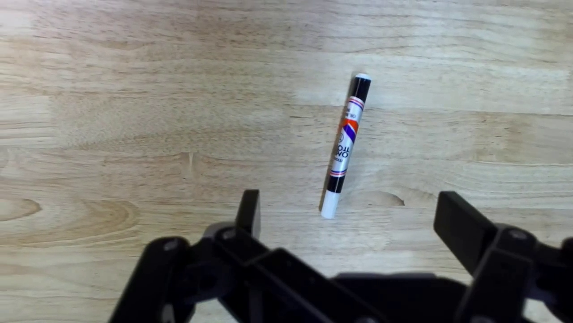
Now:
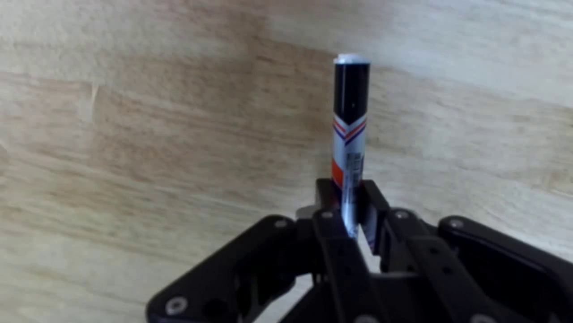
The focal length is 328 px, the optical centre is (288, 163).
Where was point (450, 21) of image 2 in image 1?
[401, 75]
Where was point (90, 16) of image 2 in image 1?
[181, 112]
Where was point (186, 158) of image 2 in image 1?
[256, 187]
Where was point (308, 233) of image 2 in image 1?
on the gripper
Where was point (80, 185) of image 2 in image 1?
[189, 219]
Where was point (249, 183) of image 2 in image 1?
[298, 195]
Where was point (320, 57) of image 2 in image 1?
[329, 109]
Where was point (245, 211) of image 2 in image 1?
[299, 213]
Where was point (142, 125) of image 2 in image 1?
[224, 173]
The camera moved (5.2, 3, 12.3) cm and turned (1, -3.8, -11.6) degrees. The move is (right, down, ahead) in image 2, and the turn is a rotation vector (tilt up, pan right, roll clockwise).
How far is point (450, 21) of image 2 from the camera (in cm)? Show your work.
Match in image 1: (401, 75)
Lens distortion: small
With the camera's turn undone = (401, 75) rotated by (-1, 3.8, 11.6) degrees = (441, 106)
Shift in y = 106 − 21 = 85 px
Pixels from centre = 106 − 163 = -57 px
Depth = (focal length × move down − pixels from centre × move ahead) / shift = (328 × 3 − (-57) × 12.3) / 85 = (984 − (-701.1)) / 85 = 1685.1 / 85 = 19.8 cm
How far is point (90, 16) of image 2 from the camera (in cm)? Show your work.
Match in image 1: (181, 112)
Lens distortion: small
With the camera's turn undone = (181, 112) rotated by (-1, 3.8, 11.6) degrees = (216, 101)
Shift in x = 216 − 90 = 126 px
Pixels from centre = 216 − 288 = -72 px
Depth = (focal length × move right − pixels from centre × move ahead) / shift = (328 × 5.2 − (-72) × 12.3) / 126 = (1705.6 − (-885.6)) / 126 = 2591.2 / 126 = 20.6 cm
